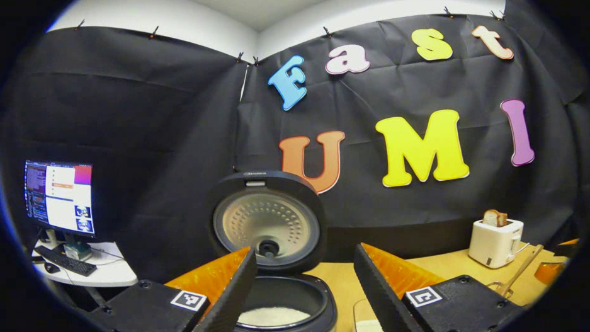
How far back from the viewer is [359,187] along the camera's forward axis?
0.726 meters

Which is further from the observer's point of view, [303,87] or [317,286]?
[303,87]

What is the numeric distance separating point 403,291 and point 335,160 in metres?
0.742

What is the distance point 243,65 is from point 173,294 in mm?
1377

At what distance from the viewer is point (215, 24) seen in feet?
4.152

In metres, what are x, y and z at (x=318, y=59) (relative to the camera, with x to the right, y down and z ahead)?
(0.115, -0.620, 0.893)

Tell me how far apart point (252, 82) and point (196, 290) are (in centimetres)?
123.9

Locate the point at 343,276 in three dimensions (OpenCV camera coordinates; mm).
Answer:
(159, 429, 576)

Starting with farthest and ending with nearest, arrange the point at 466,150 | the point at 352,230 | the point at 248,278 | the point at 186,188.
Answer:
the point at 186,188
the point at 352,230
the point at 466,150
the point at 248,278

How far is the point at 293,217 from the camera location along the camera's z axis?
0.329m

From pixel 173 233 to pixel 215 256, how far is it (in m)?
0.254

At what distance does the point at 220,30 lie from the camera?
130.4 cm

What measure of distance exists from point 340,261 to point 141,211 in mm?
906

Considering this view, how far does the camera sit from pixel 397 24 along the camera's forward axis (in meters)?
0.646

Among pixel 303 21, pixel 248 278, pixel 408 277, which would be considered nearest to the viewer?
pixel 408 277

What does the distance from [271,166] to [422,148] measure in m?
0.659

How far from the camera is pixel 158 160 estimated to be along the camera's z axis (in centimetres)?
77.8

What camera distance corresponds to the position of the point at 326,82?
2.819ft

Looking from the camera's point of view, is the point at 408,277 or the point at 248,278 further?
the point at 248,278

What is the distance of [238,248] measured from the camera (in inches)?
13.79

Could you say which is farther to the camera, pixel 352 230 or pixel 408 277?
pixel 352 230

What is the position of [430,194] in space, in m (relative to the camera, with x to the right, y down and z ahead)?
(0.464, 0.113, 0.573)

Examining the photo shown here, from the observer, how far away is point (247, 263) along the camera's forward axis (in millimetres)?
123
